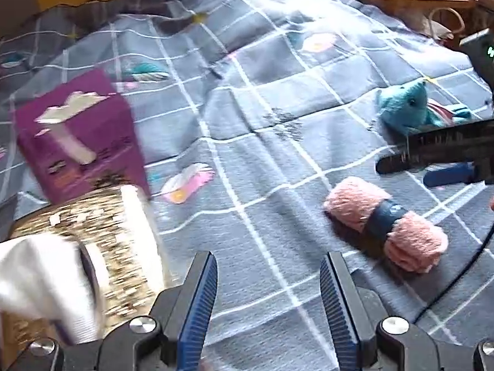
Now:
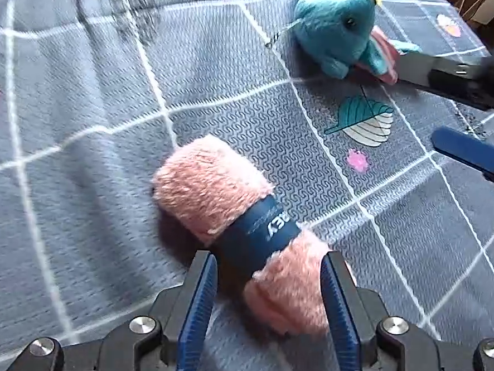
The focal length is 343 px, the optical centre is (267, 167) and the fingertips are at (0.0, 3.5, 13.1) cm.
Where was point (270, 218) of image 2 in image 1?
[391, 206]
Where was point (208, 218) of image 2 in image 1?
[360, 212]
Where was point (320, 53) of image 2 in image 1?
[400, 126]
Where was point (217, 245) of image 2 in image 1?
[366, 225]
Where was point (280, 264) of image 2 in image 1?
[400, 226]
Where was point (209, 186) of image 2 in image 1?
[357, 196]
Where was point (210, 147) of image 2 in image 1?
[352, 180]
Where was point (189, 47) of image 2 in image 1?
[323, 138]
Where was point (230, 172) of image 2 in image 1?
[366, 189]
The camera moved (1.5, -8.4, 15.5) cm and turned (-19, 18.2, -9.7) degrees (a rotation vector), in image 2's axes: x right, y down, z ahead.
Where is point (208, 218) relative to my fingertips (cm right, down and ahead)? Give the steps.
Same point in image 1: (360, 212)
Lens distortion: small
With the camera's turn undone = (360, 212) rotated by (19, -18.2, 9.7) degrees = (250, 103)
Disparity in y = 103 - 218 = -115 px
Pixels from centre = 103 - 167 = -64 px
Depth = (focal length * move down - pixels from centre * move ahead) / disparity = (343 * (-8.4) - (-64) * 15.5) / (-115) = (-2881.2 - (-992)) / (-115) = -1889.2 / (-115) = 16.4 cm
Right of the camera = (x - centre x) * depth / focal length = (208 - 267) * 16.4 / 343 = -2.8 cm
Down from the camera = (y - centre y) * depth / focal length = (218 - 167) * 16.4 / 343 = 2.4 cm
Offset = (right, down, depth) - fingertips = (-2.8, 2.4, 16.4) - (0.0, 3.5, 13.1) = (-2.8, -1.1, 3.3) cm
Between the fingers? no
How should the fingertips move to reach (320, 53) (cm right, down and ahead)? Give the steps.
Same point in image 1: (400, 126)
Lens distortion: too large to triangulate
Depth by eye ~ 26.8 cm
Right of the camera ~ 4.4 cm
Down from the camera ~ -9.3 cm
Offset = (right, down, depth) - fingertips = (4.4, -9.3, 26.8) - (0.0, 3.5, 13.1) = (4.4, -12.8, 13.7) cm
Between the fingers? no
